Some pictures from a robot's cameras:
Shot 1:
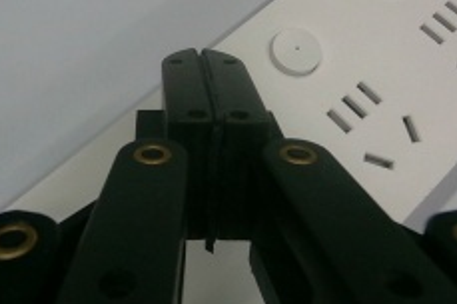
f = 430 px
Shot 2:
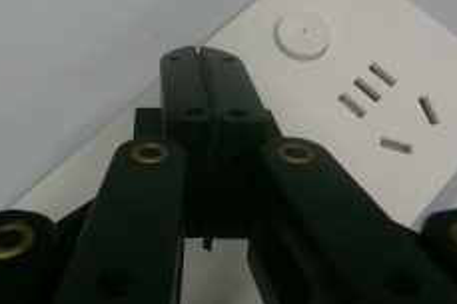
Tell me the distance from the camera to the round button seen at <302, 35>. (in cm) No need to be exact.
12 centimeters.

